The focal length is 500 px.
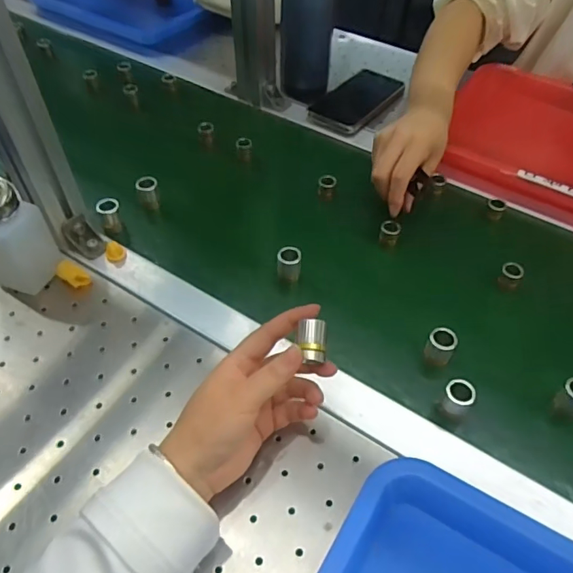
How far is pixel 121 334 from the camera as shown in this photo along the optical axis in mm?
450

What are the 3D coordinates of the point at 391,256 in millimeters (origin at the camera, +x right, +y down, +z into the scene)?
(119, -33, 562)

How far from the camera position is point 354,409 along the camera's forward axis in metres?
0.405

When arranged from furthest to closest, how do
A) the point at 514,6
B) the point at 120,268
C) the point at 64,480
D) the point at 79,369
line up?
the point at 514,6 > the point at 120,268 > the point at 79,369 > the point at 64,480

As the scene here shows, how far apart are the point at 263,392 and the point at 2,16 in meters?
0.329

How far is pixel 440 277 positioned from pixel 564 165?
0.256 meters

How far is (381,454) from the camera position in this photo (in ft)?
1.251

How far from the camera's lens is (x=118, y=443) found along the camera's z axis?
1.269 feet

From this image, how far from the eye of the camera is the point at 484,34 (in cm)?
67.1

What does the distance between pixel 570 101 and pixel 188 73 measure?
1.698 feet

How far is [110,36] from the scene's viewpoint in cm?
81.3

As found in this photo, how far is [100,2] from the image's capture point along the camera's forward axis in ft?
2.930

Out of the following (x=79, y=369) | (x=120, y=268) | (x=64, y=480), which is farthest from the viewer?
(x=120, y=268)

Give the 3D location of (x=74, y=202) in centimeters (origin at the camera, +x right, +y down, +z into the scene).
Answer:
(-20.8, -8.2, 49.5)

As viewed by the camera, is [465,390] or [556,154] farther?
[556,154]

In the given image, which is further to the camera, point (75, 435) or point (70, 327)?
point (70, 327)

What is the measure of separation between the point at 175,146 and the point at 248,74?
137 mm

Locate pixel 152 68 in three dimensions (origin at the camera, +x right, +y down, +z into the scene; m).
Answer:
(-0.191, -0.312, 0.726)

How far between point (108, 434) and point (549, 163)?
2.005 ft

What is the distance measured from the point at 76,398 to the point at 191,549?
176 millimetres

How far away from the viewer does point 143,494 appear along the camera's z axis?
29.3 centimetres

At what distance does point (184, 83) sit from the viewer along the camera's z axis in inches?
28.04

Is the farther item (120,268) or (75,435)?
(120,268)
